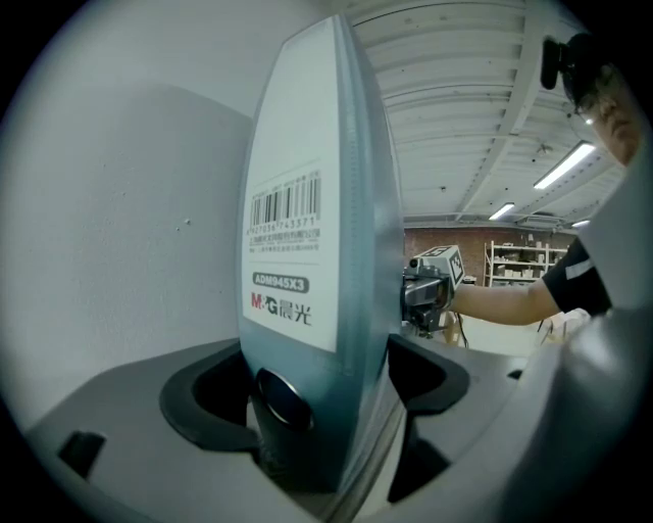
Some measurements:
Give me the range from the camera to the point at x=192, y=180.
The camera is 11 centimetres from the point at x=192, y=180.
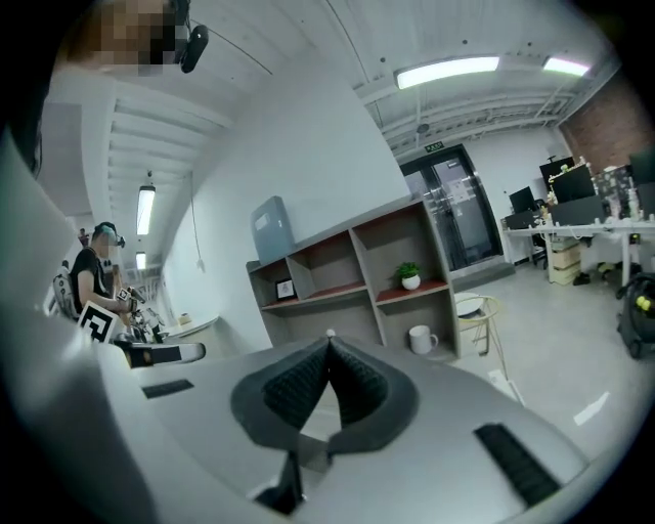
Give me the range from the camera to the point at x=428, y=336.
The camera is 51 centimetres from the point at x=428, y=336.
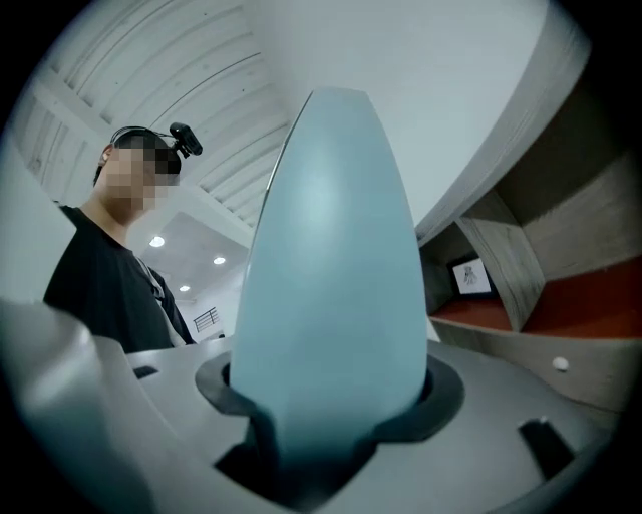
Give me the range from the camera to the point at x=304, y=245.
The camera is 7 centimetres from the point at x=304, y=245.
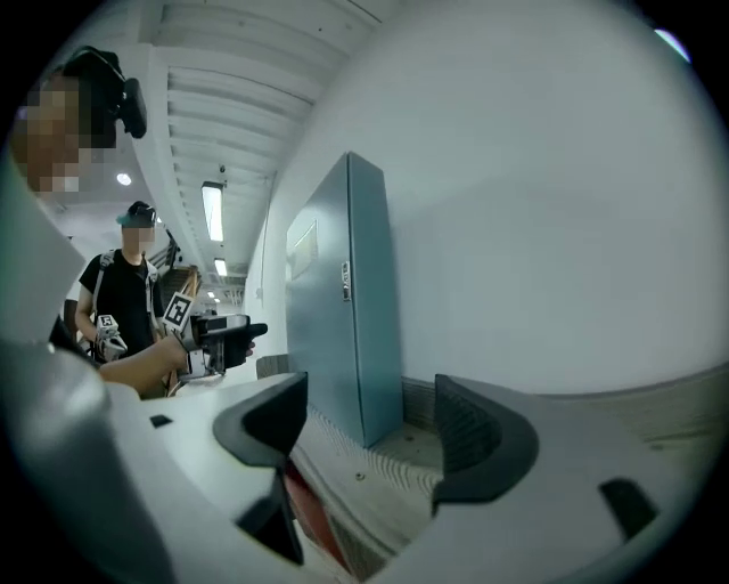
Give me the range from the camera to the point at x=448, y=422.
The camera is 6 centimetres from the point at x=448, y=422.
